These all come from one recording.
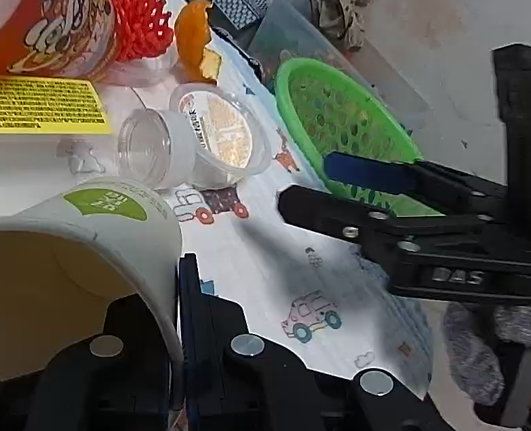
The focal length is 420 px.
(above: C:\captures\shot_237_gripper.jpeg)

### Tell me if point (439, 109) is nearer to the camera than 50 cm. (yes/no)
no

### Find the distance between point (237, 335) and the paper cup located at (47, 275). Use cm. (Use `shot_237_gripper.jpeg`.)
It's about 7.8 cm.

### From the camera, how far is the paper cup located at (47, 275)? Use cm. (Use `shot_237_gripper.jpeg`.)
The camera is 13.1 cm from the paper cup located at (47, 275).

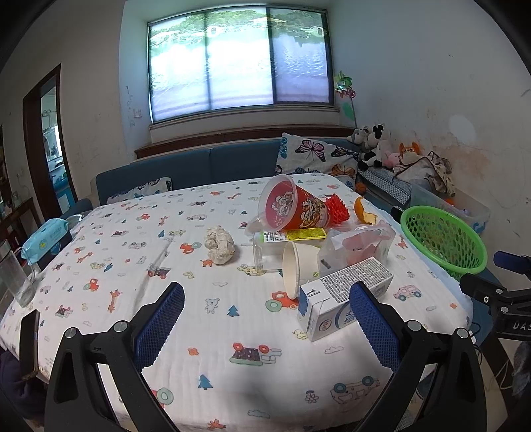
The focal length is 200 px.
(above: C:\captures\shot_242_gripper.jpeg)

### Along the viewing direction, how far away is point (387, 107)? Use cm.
Close to 114.6 cm.

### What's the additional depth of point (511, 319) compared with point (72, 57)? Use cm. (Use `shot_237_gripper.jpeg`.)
3.3 cm, approximately.

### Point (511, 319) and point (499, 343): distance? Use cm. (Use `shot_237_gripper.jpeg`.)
About 1.7 cm, straight-line.

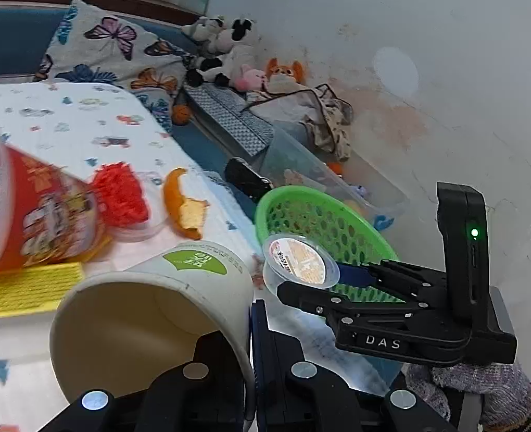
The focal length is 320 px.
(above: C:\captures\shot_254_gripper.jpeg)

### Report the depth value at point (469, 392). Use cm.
I'd say 17.3 cm.

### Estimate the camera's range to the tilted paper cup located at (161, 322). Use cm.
It's about 13.9 cm away.

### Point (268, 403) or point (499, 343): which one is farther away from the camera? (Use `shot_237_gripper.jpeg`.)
That would be point (499, 343).

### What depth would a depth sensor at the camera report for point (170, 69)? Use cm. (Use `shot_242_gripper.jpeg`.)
Roughly 153.3 cm.

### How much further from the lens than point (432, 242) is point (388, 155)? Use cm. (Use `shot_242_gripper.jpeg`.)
70.1 cm, approximately.

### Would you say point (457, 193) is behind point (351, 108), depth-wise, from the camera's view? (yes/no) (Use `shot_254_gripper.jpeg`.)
no

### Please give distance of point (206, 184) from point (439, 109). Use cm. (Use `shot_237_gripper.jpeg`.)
approx 93.9 cm

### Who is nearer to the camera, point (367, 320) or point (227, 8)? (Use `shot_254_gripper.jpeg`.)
It's point (367, 320).

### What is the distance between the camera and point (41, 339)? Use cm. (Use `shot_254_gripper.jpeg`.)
16.8 cm from the camera.

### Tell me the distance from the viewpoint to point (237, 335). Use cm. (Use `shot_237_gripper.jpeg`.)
Roughly 9.3 cm from the viewpoint.

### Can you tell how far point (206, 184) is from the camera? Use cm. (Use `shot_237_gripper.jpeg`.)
That's 24.0 cm.

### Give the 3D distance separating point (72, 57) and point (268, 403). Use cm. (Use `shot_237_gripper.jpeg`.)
Around 15.4 cm.

